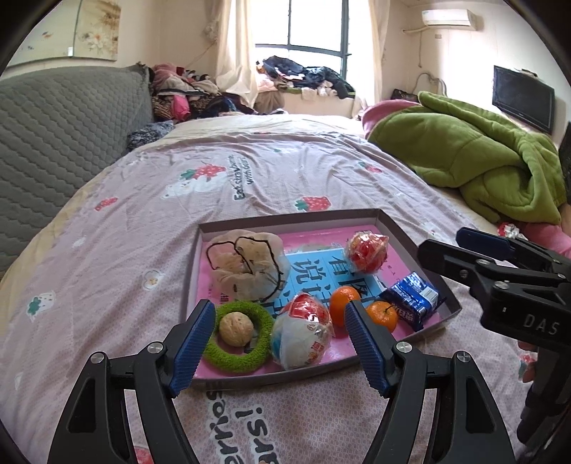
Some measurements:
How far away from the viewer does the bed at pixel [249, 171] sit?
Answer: 51.0cm.
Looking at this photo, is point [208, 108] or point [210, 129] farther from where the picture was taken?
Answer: Point [208, 108].
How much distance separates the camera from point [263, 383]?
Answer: 16.1cm.
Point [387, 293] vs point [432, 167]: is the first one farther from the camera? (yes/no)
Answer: No.
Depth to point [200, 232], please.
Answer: 31.2cm.
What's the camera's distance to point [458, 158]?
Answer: 45.8cm.
